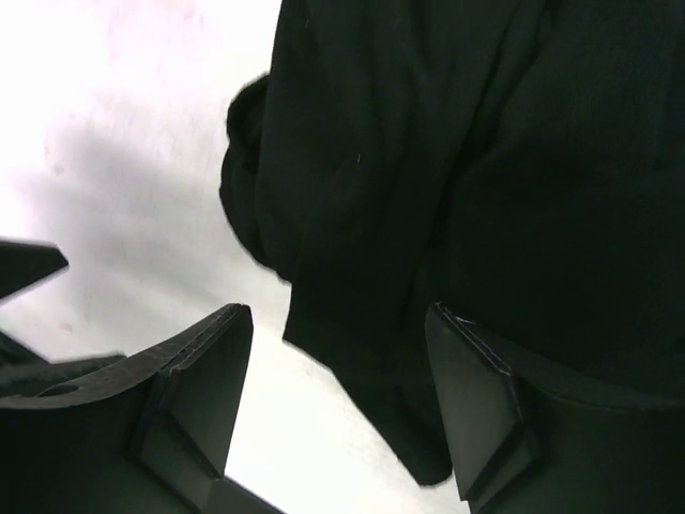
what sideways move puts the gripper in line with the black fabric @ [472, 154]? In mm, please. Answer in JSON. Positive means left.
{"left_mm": -45}
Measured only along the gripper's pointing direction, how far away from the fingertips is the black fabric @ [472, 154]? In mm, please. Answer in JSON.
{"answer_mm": 30}
